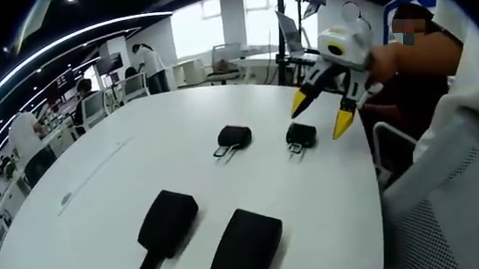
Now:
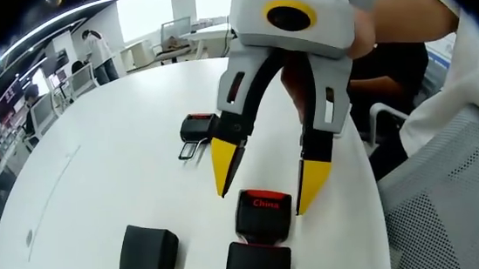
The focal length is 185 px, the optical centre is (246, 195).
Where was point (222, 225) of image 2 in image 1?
[236, 204]
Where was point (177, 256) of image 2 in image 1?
[194, 220]
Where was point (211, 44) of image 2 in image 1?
[258, 72]
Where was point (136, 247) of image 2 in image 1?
[164, 204]
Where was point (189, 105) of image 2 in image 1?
[229, 120]
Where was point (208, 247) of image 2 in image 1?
[221, 218]
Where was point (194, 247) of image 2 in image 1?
[209, 216]
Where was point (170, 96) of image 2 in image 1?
[215, 111]
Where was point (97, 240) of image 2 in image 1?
[132, 204]
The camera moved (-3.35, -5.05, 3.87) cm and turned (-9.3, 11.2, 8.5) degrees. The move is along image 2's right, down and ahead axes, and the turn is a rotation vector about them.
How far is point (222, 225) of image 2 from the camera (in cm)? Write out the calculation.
Same point in image 1: (236, 204)
Lens distortion: small
Without the rotation = (236, 204) rotated by (9.3, -11.2, -8.5) degrees = (198, 178)
Disparity in y = 178 - 225 = -47 px
Pixels from centre = 178 - 195 = -17 px
Depth = (focal length * move down - pixels from centre * move ahead) / disparity = (185 * (-5.05) - (-17) * 3.87) / (-47) = (-934.25 - (-65.79)) / (-47) = -868.46 / (-47) = 18.5 cm
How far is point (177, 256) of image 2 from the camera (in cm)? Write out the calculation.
Same point in image 1: (194, 220)
Lens distortion: too large to triangulate
Depth by eye ~ 16.5 cm
